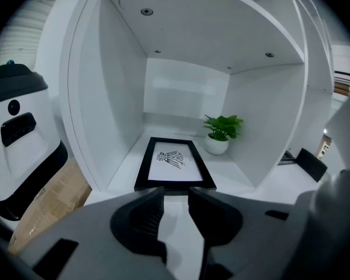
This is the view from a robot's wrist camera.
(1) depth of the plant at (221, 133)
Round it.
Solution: ~0.20 metres.
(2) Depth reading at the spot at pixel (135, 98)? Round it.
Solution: ~0.19 metres.
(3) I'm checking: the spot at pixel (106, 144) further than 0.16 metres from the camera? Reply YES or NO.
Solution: NO.
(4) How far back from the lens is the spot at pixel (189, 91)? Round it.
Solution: ~0.26 metres.
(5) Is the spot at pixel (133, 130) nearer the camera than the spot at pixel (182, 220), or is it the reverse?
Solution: The spot at pixel (182, 220).
